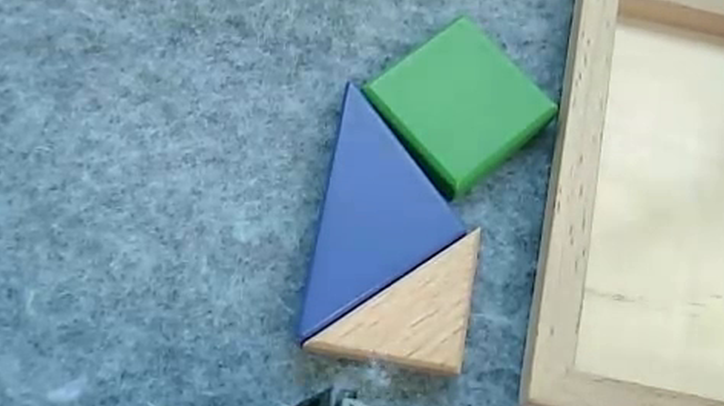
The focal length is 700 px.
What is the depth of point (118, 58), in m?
0.16
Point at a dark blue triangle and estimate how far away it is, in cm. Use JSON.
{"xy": [371, 215], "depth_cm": 15.2}
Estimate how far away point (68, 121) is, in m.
0.16
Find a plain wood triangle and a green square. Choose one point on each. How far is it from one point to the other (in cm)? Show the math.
Plain wood triangle: at (410, 320), depth: about 14.6 cm
Green square: at (459, 100), depth: about 16.1 cm
Offset across the image: about 5.2 cm
Depth offset = 16.1 - 14.6 = 1.5 cm
Distance = sqrt(offset across the image^2 + depth offset^2) = sqrt(5.2^2 + 1.5^2) = 5.4 cm
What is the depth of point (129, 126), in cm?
15.7
